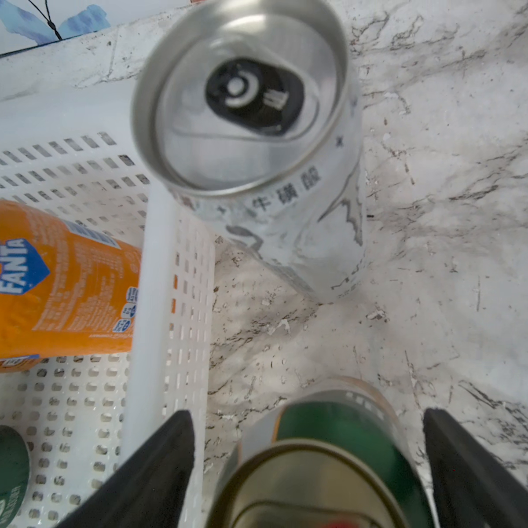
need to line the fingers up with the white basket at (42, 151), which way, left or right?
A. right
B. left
B
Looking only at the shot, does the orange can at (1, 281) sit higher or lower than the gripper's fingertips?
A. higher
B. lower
A
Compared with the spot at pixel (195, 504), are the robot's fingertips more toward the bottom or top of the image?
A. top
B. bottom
A
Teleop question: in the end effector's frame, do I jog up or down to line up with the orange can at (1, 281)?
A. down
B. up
B
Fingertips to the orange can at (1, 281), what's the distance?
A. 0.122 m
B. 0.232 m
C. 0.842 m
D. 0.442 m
A
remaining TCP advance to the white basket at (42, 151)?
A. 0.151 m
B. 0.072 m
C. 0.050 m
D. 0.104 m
D
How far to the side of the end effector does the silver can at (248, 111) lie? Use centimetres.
left: 1.3 cm
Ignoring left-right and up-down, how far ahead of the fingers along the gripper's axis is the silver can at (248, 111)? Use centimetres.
1.3 cm
